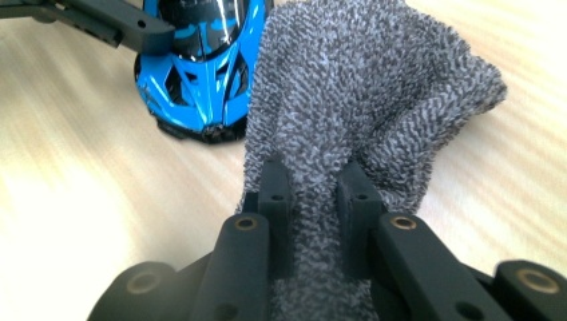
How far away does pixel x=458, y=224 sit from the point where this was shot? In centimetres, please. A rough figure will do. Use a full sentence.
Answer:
Along the camera's viewing axis, pixel x=458, y=224 is 12 centimetres out.
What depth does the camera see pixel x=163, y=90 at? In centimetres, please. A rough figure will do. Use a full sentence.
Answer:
Pixel x=163, y=90 sits 13 centimetres from the camera.
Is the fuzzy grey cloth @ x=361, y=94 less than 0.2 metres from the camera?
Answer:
Yes.
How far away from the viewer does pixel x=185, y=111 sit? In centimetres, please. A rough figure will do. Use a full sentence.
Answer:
The range from the camera to pixel x=185, y=111 is 13 centimetres.
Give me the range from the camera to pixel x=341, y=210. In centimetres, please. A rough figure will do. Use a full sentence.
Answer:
From the lens, pixel x=341, y=210 is about 8 centimetres away.
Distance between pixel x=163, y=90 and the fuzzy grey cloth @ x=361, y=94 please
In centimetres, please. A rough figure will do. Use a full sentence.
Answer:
The vector from pixel x=163, y=90 to the fuzzy grey cloth @ x=361, y=94 has a length of 9 centimetres.
